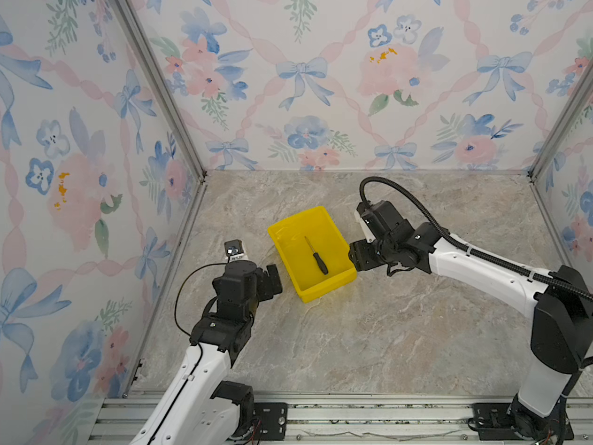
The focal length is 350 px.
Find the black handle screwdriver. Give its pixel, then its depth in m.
(322, 266), 0.977 m
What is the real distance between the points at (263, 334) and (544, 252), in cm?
82.4
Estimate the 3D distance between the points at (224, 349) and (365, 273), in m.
0.497
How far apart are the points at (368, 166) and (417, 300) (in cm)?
51.9
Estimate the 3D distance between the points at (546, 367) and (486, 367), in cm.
35.1
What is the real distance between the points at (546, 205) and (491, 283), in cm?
82.1
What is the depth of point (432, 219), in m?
0.594
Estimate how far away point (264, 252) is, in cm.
102.7
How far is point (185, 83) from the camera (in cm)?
100.0
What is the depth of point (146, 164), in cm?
95.7
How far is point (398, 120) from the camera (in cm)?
109.8
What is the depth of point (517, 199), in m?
1.151
